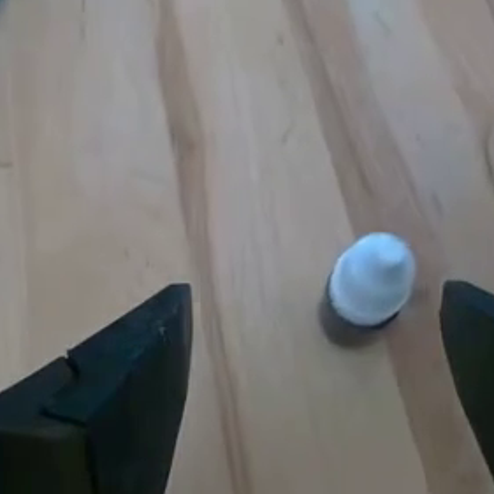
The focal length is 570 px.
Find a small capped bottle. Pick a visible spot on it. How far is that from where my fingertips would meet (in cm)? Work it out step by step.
Where the fingertips would meet: at (314, 302), depth ≈ 11.0 cm
Small capped bottle: at (371, 283), depth ≈ 11.7 cm
Forward = object depth - fingertip depth = 11.7 - 11.0 = 0.7 cm
Right of the fingertips ≈ 1.3 cm
Down from the fingertips ≈ -0.2 cm
Total distance = √(forward² + right² + down²) = √(0.7² + 1.3² + (-0.2)²) = 1.5 cm
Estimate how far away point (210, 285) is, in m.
0.157
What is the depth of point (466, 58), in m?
0.190
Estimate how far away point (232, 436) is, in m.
0.141
